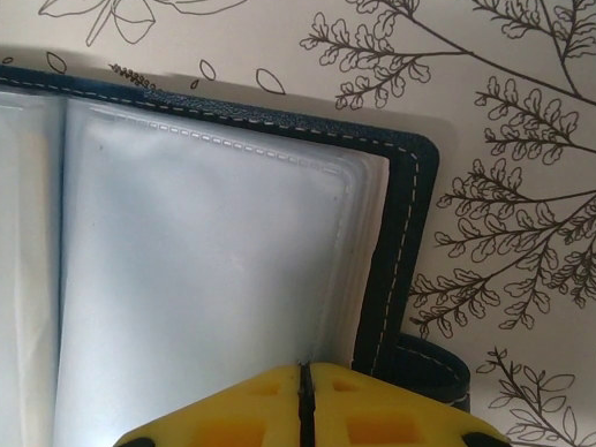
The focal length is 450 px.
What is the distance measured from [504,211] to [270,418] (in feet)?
0.187

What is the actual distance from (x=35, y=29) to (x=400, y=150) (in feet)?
0.268

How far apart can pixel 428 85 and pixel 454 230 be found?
0.094 ft

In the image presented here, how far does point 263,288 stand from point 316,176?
0.024 meters

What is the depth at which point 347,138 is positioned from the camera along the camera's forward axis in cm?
8.6

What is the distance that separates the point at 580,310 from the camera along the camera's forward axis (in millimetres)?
88

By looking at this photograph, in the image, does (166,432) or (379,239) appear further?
(379,239)

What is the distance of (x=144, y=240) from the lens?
0.092m

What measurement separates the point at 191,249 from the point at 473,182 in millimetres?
56

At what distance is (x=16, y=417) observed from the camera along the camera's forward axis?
4.34 inches

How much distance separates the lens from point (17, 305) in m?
0.101

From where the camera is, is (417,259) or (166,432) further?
(417,259)

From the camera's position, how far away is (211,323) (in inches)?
3.63

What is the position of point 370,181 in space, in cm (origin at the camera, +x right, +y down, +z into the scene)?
(1.3, -0.8, 8.1)

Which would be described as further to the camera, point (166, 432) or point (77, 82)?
point (77, 82)

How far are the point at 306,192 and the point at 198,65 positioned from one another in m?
0.035

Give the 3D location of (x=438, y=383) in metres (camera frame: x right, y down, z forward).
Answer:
(0.029, 0.033, 0.094)

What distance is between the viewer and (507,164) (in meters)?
0.084

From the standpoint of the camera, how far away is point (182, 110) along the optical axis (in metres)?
0.089

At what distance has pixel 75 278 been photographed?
9.9 cm

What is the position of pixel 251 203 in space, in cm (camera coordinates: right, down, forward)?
(-0.9, -0.4, 8.5)
